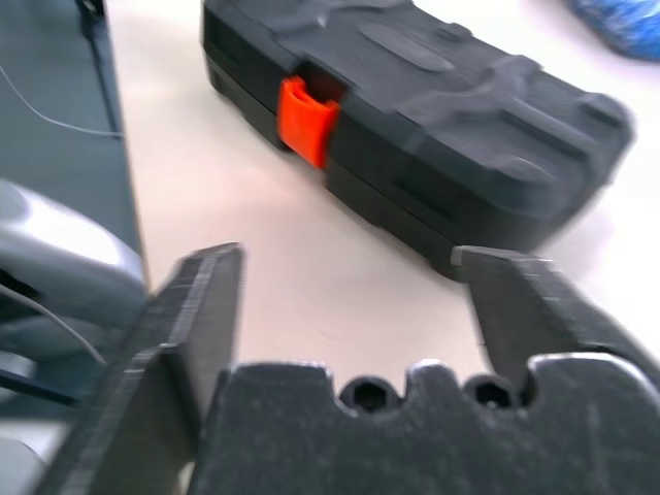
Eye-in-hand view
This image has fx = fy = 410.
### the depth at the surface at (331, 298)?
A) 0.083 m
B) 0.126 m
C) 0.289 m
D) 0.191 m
D) 0.191 m

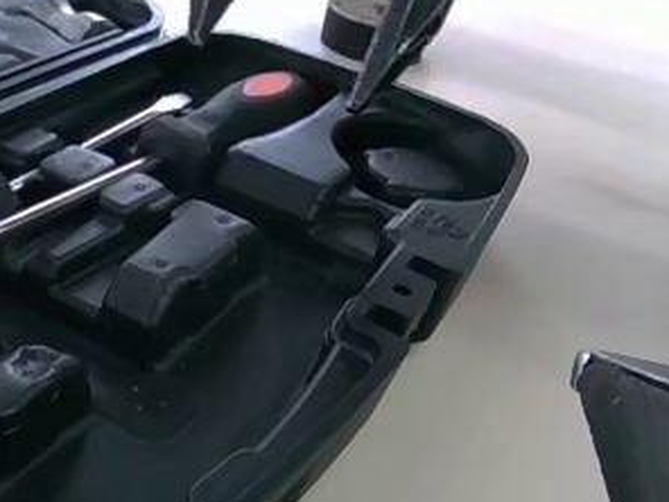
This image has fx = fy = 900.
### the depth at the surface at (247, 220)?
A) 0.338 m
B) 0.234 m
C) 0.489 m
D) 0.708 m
B) 0.234 m

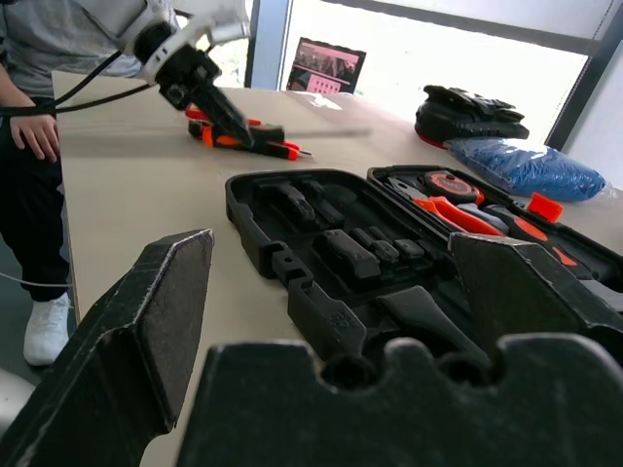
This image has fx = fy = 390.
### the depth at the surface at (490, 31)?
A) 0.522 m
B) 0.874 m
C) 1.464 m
B) 0.874 m

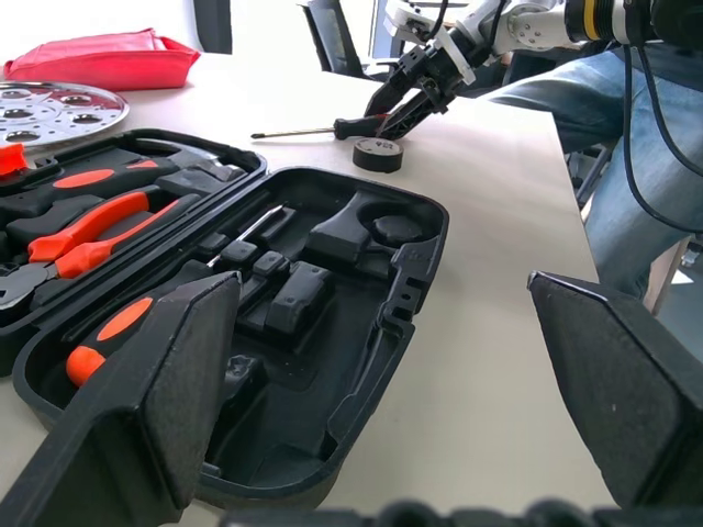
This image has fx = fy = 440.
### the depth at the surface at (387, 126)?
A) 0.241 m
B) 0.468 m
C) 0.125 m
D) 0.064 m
B) 0.468 m

